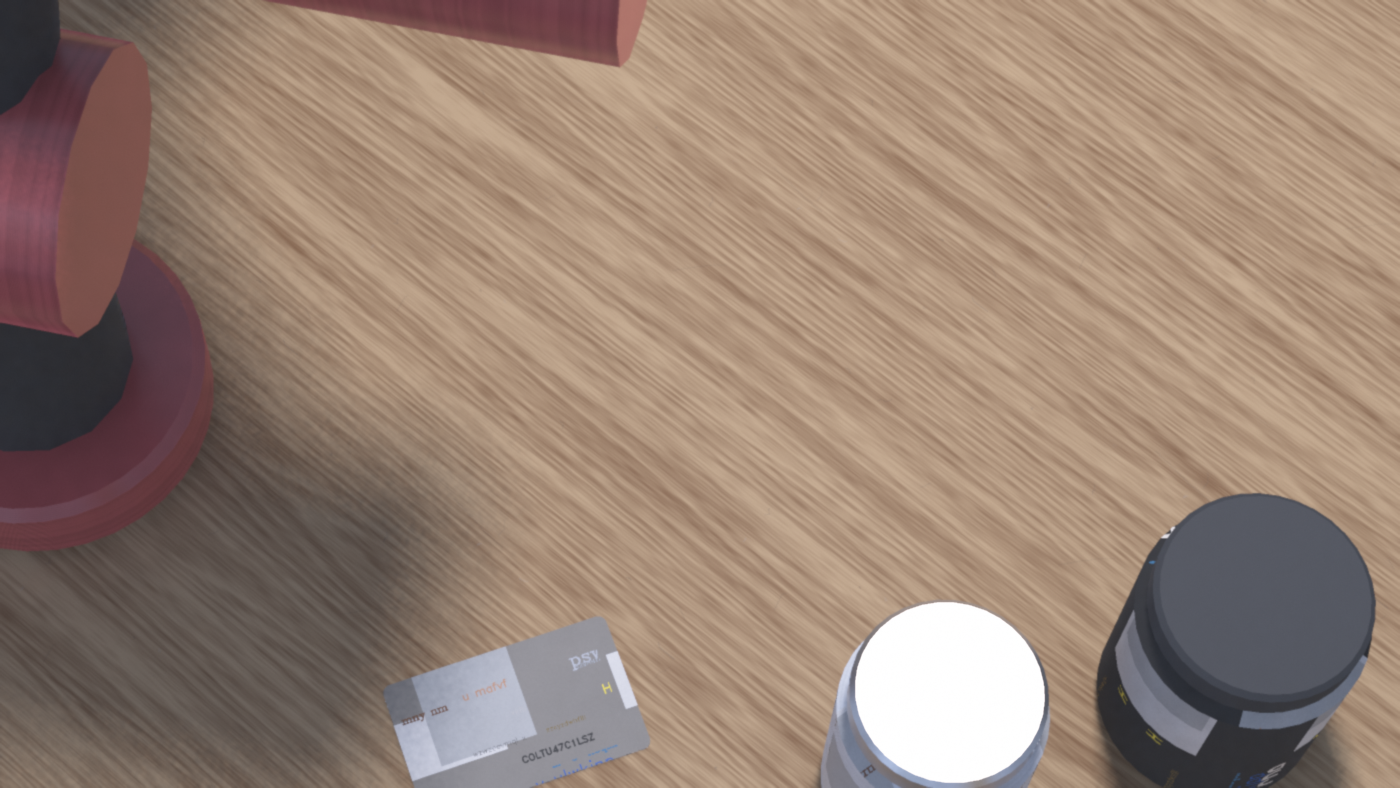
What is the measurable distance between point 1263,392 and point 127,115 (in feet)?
1.480

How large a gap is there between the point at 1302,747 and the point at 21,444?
1.542 feet

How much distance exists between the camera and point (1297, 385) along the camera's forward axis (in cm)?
110.6

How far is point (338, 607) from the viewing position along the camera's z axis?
1.054 metres

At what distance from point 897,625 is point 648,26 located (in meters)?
0.324

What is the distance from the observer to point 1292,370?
110.9 cm

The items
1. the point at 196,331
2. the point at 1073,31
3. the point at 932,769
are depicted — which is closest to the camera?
the point at 932,769

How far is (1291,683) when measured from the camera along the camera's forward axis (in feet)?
3.087

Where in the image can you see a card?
(519, 712)

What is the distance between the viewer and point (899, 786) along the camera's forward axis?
3.092 ft

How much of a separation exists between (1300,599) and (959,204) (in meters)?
0.252

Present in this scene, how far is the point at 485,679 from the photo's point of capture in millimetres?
1044

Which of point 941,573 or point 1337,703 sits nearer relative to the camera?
point 1337,703

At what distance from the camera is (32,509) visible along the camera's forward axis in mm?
1030

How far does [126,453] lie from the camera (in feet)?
3.411

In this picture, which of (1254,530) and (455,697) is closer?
(1254,530)

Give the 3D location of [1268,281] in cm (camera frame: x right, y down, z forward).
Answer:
(22.4, -4.4, 112.5)

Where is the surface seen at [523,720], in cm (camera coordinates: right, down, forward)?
(-6.4, 11.9, 103.7)
